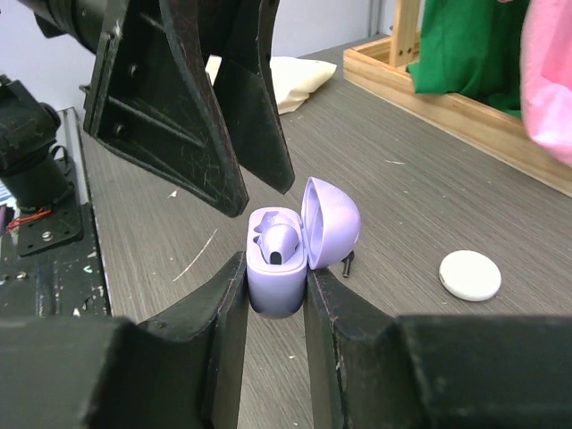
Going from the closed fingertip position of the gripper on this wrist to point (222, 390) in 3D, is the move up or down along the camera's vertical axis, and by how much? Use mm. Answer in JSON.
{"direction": "down", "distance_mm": 22}

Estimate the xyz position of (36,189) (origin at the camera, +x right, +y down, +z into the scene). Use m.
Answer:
(-0.297, -0.035, 0.421)

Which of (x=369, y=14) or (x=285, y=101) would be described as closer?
(x=285, y=101)

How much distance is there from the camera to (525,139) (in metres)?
0.402

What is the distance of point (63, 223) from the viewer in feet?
1.374

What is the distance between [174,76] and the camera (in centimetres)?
15.8

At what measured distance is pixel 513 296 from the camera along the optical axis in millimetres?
305

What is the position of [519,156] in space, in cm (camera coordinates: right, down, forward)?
(28.7, -7.5, 41.9)

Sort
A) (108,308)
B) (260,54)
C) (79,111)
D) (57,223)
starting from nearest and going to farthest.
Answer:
(260,54)
(108,308)
(57,223)
(79,111)

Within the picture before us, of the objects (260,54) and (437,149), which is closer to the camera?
(260,54)

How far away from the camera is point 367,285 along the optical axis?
32.8 cm

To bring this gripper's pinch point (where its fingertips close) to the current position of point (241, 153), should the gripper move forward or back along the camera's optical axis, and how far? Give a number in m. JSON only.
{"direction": "forward", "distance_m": 0.071}

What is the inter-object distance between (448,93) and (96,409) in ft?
1.779

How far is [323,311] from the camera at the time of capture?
84 mm

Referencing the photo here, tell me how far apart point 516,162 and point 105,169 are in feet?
1.818

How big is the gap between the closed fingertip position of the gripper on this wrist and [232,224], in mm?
260

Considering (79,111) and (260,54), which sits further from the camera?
(79,111)

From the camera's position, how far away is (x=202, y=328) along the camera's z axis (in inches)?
2.74

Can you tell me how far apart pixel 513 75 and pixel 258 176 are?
1.569 ft

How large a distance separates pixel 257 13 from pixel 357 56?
18.56 inches

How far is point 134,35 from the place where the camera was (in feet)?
0.492

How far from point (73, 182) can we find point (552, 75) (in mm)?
578

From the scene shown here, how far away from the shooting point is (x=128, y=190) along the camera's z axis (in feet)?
1.546

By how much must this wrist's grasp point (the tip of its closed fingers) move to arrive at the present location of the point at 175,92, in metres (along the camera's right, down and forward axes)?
(-0.046, -0.076, 0.011)

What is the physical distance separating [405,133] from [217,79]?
14.44 inches

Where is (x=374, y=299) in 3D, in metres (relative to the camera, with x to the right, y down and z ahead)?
(0.084, 0.073, 0.316)

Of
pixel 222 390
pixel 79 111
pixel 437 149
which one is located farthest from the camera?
pixel 79 111
